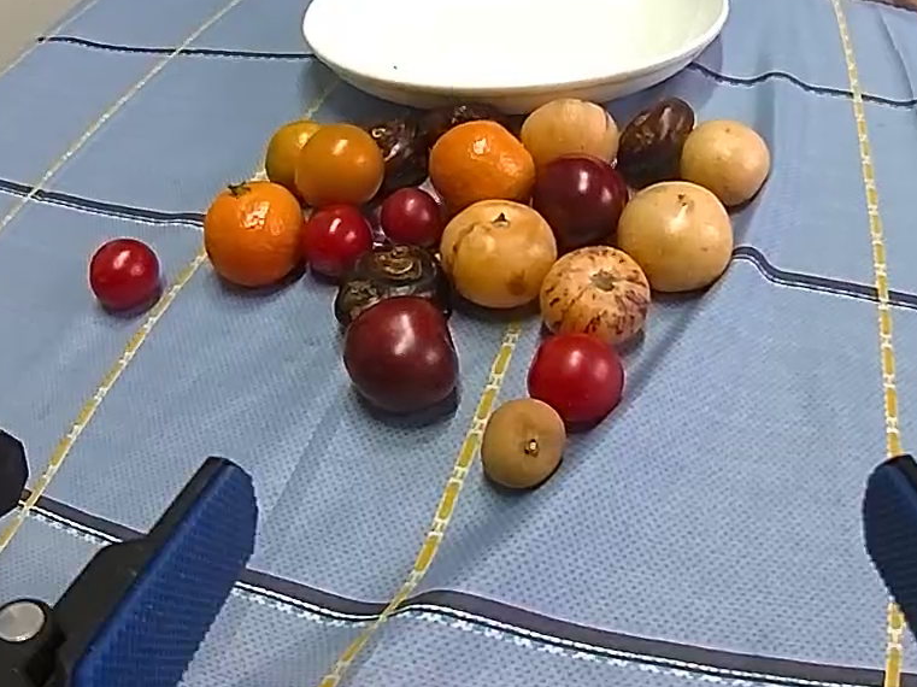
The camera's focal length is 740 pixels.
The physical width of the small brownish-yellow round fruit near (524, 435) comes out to 0.025 meters.
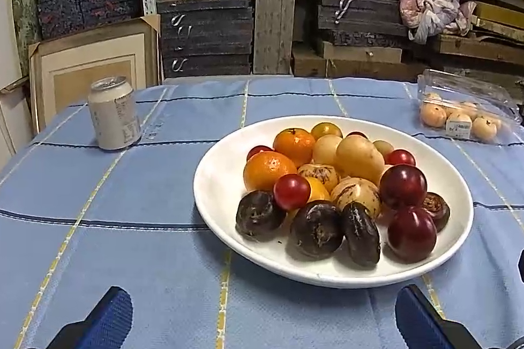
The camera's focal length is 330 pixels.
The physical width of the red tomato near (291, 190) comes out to 0.028 meters.
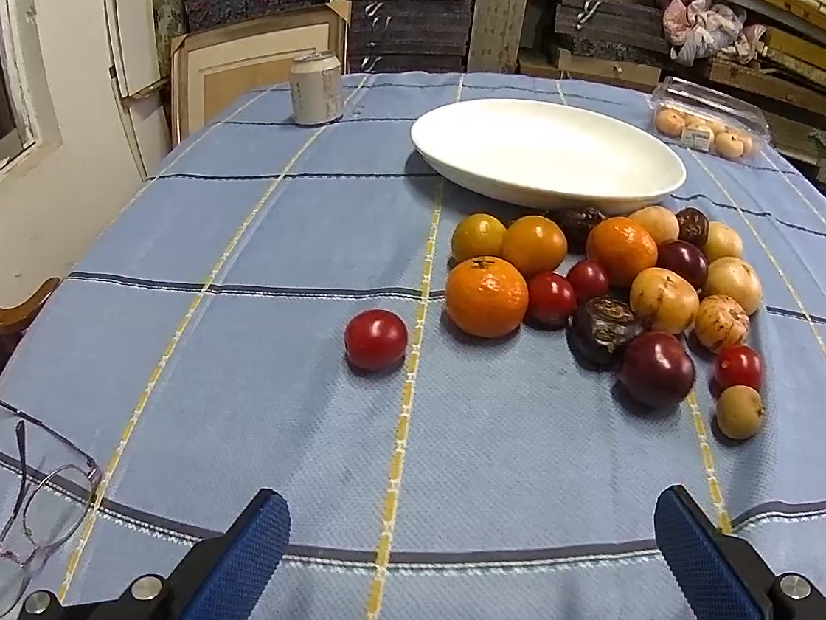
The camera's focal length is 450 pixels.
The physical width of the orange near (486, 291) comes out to 0.044 meters.
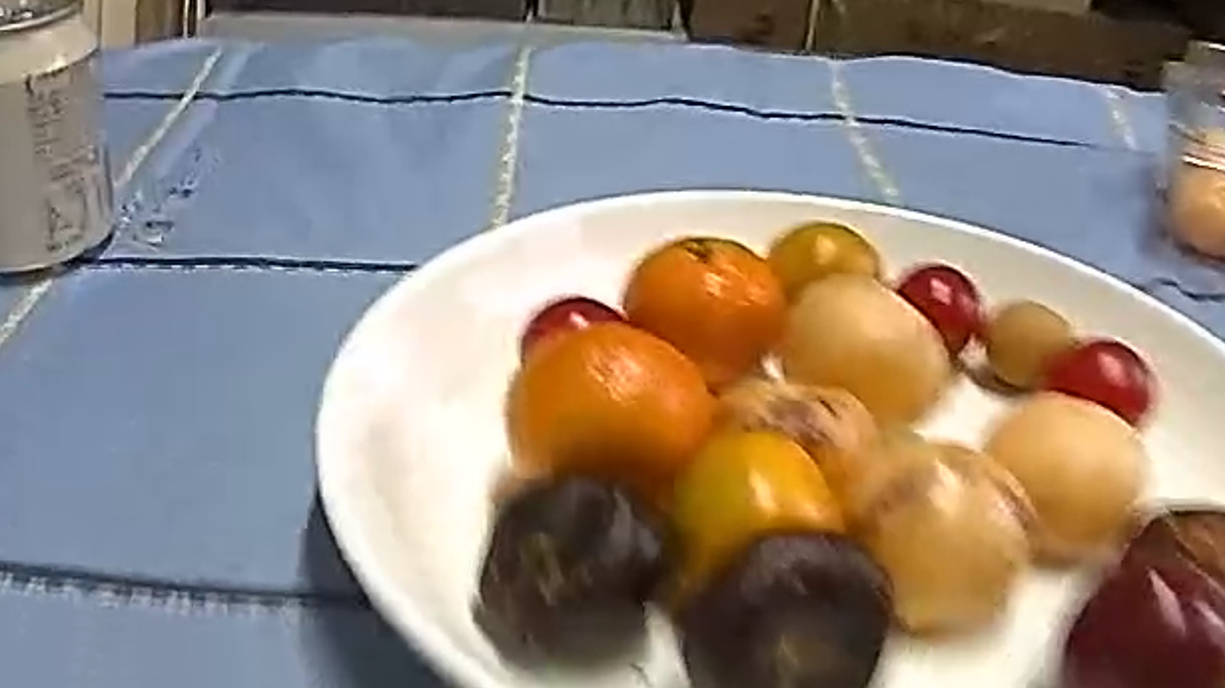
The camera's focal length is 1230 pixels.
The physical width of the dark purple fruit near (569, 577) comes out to 0.035 meters.
